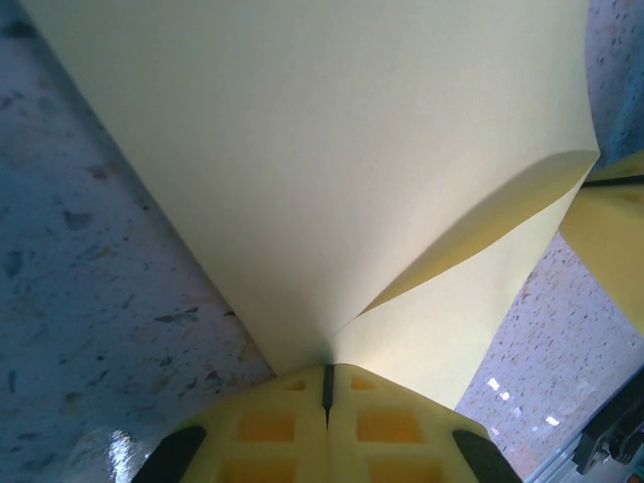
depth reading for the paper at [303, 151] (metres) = 0.06
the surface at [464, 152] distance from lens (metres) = 0.08
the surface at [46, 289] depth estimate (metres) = 0.05
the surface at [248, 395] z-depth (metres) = 0.07
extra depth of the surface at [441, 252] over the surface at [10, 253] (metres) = 0.05
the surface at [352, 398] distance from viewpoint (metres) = 0.07
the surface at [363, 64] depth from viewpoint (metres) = 0.06
